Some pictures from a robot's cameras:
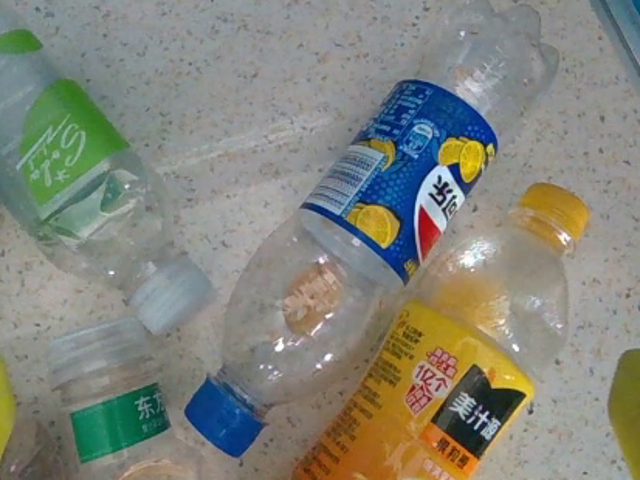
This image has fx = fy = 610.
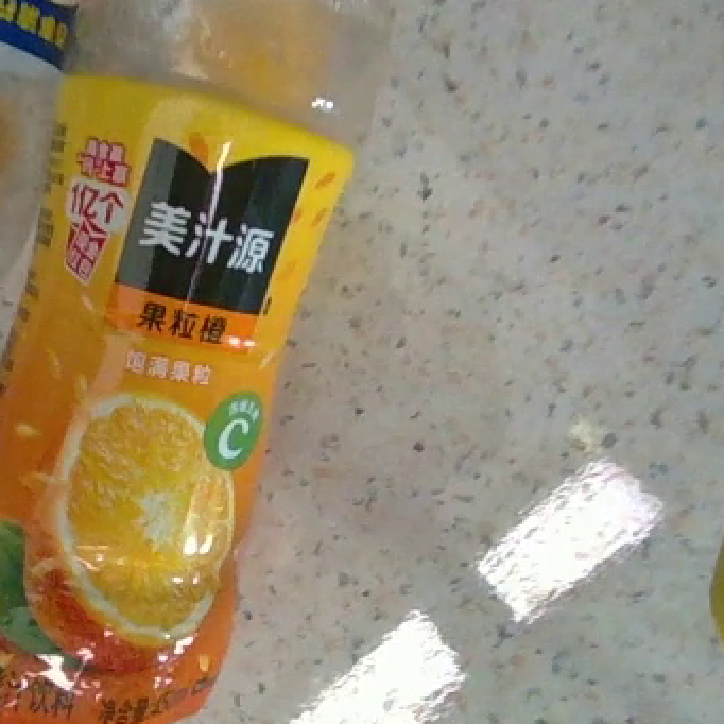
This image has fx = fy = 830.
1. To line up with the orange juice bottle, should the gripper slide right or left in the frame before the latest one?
right
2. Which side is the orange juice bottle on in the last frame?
left
